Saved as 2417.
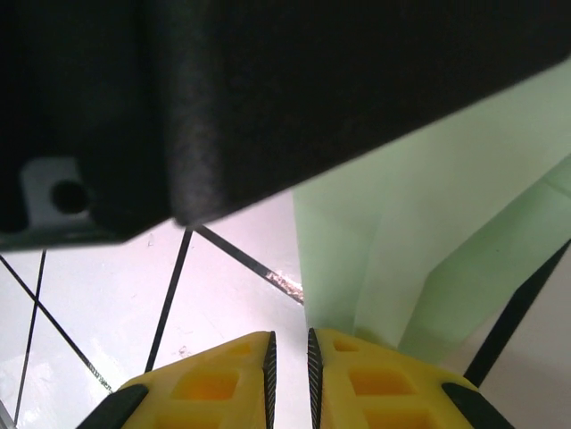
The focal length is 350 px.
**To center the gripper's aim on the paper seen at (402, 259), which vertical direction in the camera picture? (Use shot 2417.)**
Needs to go up.

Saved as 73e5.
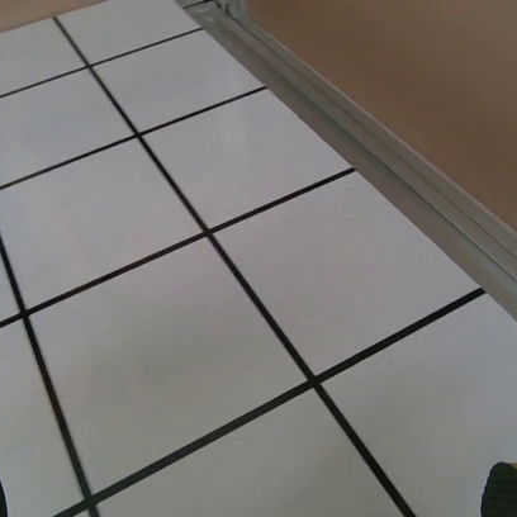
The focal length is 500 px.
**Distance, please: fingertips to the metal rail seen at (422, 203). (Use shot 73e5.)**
About 22.0 cm.

